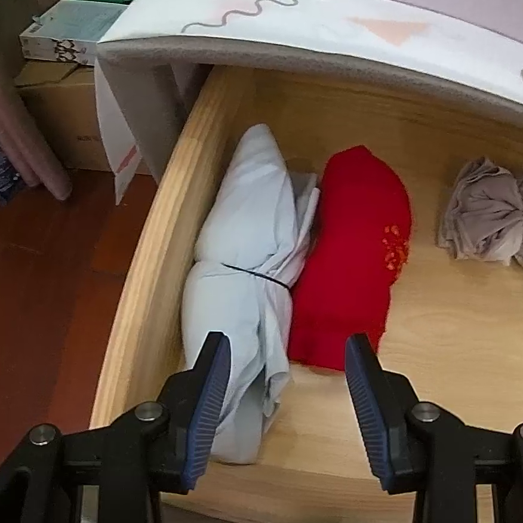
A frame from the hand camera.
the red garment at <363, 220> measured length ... 115 millimeters
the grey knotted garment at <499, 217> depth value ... 200 millimeters
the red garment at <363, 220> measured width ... 48 millimeters
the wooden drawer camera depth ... 207 millimeters
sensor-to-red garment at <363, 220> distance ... 185 millimeters
